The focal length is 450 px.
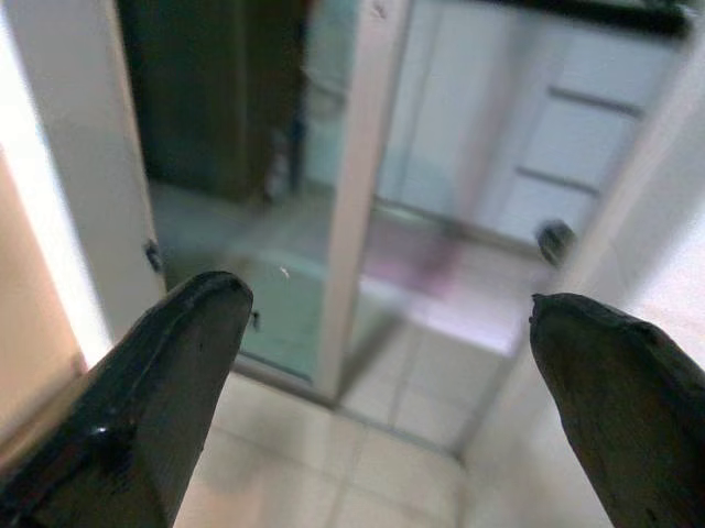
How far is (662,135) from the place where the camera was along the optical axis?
0.459 meters

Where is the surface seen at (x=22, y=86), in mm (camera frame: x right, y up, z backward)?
(-405, 213, -547)

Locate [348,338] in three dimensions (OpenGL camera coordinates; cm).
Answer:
(-1.0, -15.4, -88.2)

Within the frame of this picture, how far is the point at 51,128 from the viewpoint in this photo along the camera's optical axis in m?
0.587

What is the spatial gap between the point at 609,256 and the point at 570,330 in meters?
0.480

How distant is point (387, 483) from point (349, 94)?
0.695 metres

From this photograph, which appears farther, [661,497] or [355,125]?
[355,125]

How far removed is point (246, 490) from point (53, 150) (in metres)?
0.643

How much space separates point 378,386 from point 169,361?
98.7cm

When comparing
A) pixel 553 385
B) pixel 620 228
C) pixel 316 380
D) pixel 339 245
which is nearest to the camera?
pixel 553 385

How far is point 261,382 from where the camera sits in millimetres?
952

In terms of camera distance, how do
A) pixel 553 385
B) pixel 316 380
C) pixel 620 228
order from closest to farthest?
pixel 553 385 → pixel 620 228 → pixel 316 380

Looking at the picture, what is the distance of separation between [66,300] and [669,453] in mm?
923

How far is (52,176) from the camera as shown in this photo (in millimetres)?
627

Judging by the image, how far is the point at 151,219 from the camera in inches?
32.19

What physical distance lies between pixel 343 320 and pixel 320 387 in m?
0.213

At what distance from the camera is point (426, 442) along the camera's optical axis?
3.041 ft

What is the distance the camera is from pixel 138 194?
0.766 meters

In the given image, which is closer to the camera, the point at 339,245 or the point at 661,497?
the point at 661,497

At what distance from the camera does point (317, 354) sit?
2.970ft

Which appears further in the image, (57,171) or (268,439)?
(268,439)

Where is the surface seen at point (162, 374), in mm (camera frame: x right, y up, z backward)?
(-27, -16, -64)

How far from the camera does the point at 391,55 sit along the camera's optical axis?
0.532m
